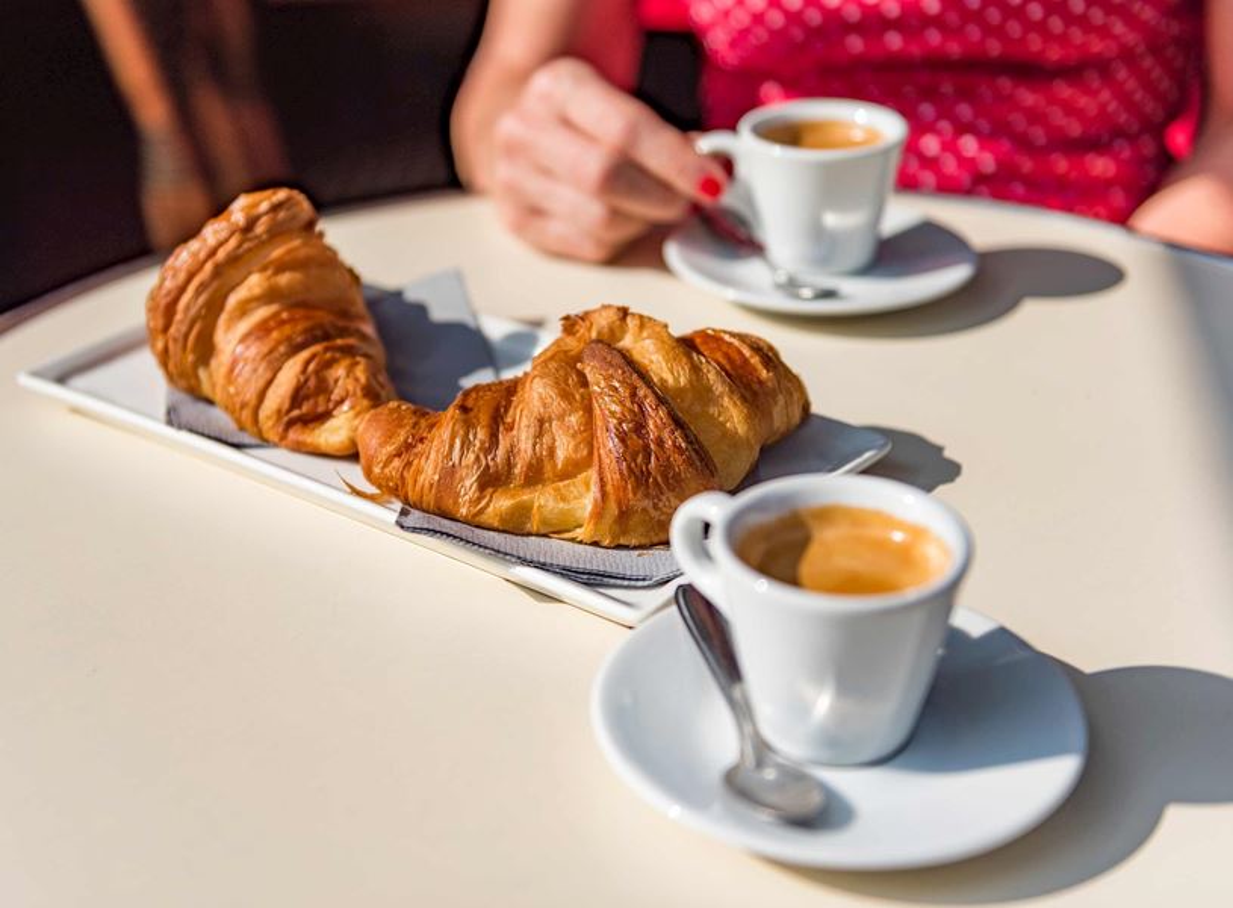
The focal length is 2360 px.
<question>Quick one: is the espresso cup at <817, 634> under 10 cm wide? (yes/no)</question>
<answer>yes</answer>
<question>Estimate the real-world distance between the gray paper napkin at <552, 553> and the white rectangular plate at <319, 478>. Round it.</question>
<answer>10 cm</answer>
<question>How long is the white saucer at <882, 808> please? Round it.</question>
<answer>12 cm</answer>
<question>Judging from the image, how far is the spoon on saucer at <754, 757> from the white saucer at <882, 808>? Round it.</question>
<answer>3 cm</answer>
